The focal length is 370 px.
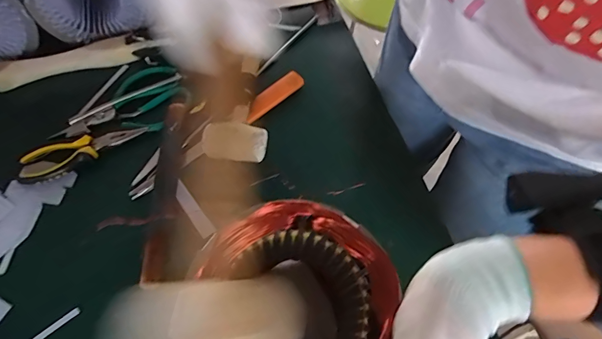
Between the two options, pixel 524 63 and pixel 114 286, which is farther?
pixel 114 286

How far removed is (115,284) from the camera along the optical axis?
0.405 m

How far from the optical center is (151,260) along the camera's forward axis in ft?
1.301

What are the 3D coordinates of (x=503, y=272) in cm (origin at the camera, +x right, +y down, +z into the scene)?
(12.6, 6.4, 23.0)

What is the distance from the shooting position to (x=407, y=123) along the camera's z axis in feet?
1.879

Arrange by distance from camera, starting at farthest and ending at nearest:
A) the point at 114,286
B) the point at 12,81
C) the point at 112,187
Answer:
the point at 12,81
the point at 112,187
the point at 114,286

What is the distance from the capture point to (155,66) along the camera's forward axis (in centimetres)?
54.3

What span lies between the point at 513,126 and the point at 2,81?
0.647m

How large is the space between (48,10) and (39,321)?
39.4cm

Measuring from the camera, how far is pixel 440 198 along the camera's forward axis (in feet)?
1.931

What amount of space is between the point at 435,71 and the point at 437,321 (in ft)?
0.799

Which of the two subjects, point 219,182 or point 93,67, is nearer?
point 219,182

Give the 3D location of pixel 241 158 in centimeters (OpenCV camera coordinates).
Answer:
(-7.3, -1.3, 45.1)

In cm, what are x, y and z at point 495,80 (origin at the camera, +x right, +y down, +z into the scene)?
(14.6, -6.7, 27.7)

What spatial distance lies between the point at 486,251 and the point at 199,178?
32.8 cm

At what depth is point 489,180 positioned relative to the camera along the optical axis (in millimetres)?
482

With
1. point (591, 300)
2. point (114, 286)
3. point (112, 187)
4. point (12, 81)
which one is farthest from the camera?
point (12, 81)

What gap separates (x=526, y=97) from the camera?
27.0 centimetres

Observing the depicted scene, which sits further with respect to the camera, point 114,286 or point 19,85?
point 19,85

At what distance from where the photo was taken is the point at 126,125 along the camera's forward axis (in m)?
0.487

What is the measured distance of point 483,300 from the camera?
0.729 ft

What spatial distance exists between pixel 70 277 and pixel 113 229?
0.065 metres

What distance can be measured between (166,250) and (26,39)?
0.374 metres
